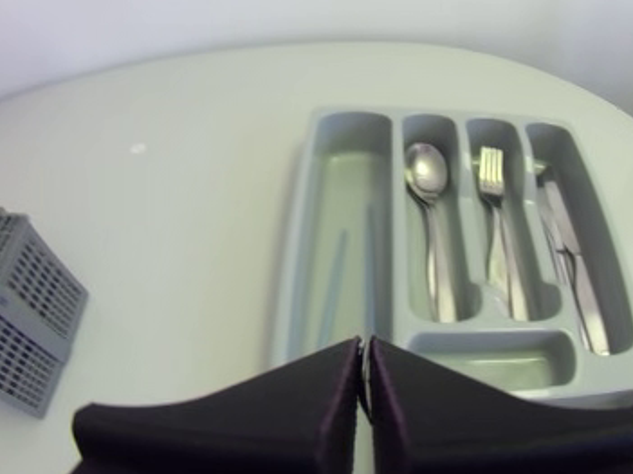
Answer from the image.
<question>How far back from the lens is the point at <568, 354>? (in inches)</question>
<answer>10.0</answer>
<question>How much farther off is the point at <240, 0> than the point at <397, 300>? (in inches)</question>
<answer>12.7</answer>
<question>Which lies at a shorter distance from the camera: the point at <327, 190> or the point at <534, 373>?</question>
<answer>point at <534, 373></answer>
<question>please estimate depth for the point at <549, 105>
(in inches)</question>
<answer>19.2</answer>
<question>What is the depth value of the point at <446, 38>? (in inches)</question>
<answer>24.7</answer>
<question>If you stretched a string from the point at <397, 300> straight to the point at <240, 0>, how long would it be? (in inches)</question>
<answer>22.9</answer>
